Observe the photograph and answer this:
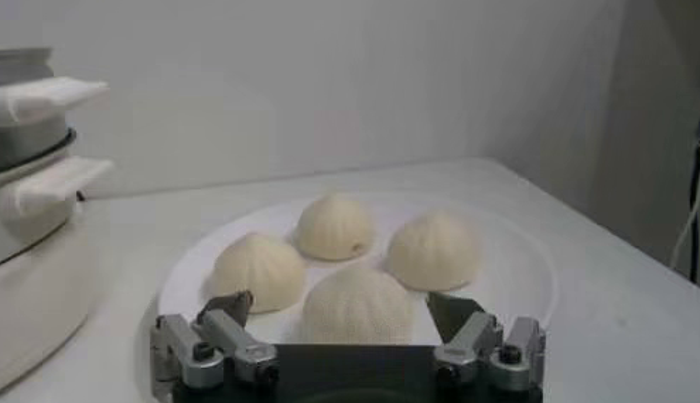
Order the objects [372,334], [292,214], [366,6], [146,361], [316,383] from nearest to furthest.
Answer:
[316,383] → [372,334] → [146,361] → [292,214] → [366,6]

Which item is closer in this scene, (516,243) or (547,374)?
(547,374)

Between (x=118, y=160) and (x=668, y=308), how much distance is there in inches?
26.28

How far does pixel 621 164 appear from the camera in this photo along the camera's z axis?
2.714 ft

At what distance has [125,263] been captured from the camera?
1.568 ft

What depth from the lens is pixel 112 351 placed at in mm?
348

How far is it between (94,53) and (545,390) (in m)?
0.65

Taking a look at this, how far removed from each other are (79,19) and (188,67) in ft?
0.50

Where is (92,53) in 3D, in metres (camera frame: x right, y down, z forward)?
(-0.353, -0.203, 0.604)

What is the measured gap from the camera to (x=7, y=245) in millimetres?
289

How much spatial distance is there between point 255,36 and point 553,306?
1.674 ft

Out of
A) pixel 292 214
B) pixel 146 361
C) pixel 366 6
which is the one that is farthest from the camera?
pixel 366 6

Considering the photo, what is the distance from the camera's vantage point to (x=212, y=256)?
43.5 cm

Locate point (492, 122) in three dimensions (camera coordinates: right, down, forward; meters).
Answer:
(0.225, -0.126, 0.750)

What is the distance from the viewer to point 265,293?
0.36 meters

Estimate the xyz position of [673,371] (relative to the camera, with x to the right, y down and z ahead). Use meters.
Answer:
(0.202, 0.106, 0.304)

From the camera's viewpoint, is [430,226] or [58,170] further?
[430,226]

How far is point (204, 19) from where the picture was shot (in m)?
0.61

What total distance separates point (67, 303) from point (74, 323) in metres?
0.02

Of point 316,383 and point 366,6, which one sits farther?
point 366,6

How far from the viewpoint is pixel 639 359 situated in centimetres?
31.4

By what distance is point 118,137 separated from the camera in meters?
0.65

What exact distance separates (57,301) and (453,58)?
1.959ft
